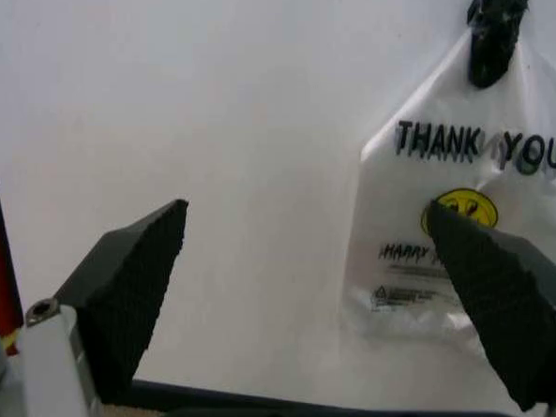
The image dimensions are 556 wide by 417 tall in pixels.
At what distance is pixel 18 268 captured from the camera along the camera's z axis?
0.569 meters

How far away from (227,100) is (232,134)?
3.9cm

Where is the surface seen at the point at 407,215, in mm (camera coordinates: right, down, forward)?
(198, 9, 463)

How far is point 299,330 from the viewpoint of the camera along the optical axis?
1.796 feet

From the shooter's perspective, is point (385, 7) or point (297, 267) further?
point (297, 267)

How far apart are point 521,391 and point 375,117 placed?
407mm

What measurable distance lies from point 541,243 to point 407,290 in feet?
0.613

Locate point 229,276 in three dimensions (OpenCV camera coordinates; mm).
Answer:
(-85, 90, 535)

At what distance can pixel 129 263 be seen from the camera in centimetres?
8.4

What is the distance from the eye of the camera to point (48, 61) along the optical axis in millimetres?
475

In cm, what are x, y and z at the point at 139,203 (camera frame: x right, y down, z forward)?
(-23.6, -0.6, 51.8)

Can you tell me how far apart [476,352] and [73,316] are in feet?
2.005

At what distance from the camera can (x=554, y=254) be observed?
41.1 centimetres

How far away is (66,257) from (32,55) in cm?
25.9

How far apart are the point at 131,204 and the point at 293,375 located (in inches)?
14.66

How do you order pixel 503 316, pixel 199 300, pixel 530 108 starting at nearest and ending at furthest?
pixel 503 316 → pixel 530 108 → pixel 199 300

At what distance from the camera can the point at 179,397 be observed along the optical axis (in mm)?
600

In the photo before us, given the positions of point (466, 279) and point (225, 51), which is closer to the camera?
point (466, 279)

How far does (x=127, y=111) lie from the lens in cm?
48.3

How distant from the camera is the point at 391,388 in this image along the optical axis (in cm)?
56.1

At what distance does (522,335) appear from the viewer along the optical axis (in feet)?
0.260

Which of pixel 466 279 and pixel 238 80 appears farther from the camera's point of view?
pixel 238 80

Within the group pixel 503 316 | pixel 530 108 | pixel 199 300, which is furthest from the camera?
pixel 199 300
